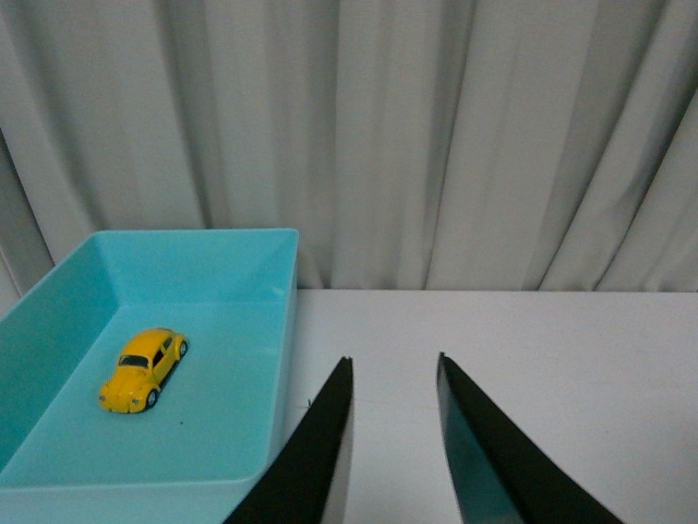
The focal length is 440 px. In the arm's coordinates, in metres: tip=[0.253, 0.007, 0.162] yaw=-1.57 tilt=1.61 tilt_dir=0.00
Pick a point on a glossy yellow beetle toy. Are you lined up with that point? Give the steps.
Glossy yellow beetle toy: pixel (143, 370)
Spot straight below the gripper: below the image
Error right in the image: about -0.195 m
Error up in the image: about 0.237 m
Image right, in the arm's axes = (cos(yaw), sin(yaw)) = (cos(-1.57), sin(-1.57)) = (0.001, -1.000)
Image up, in the arm's axes = (-sin(yaw), cos(yaw)) = (1.000, 0.001)
Move = error right * image right + error up * image up = -0.195 * (0.001, -1.000) + 0.237 * (1.000, 0.001) = (0.237, 0.195) m
New position = tip + move = (0.253, 0.007) + (0.237, 0.195) = (0.490, 0.202) m
Length of the move = sqrt(0.237^2 + 0.195^2) = 0.307 m
Lined up (within 0.02 m)? 0.307 >= 0.02, so no
